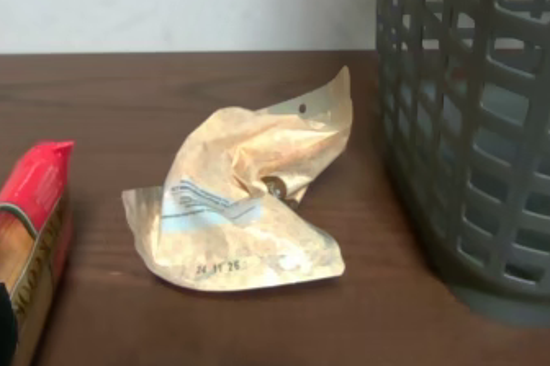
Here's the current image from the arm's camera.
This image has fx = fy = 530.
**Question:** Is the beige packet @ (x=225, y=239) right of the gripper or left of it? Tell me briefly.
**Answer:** Looks like left.

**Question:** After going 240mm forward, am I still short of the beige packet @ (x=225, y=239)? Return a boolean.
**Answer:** False

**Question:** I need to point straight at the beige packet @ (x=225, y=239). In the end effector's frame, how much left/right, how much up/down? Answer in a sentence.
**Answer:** Move the gripper 21mm left and 117mm down.

